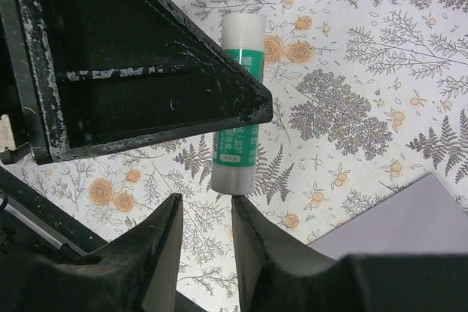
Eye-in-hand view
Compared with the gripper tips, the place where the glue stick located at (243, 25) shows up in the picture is higher.
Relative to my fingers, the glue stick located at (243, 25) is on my right.
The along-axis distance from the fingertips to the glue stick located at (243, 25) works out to 4 centimeters.
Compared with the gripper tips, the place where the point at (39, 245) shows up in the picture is lower.
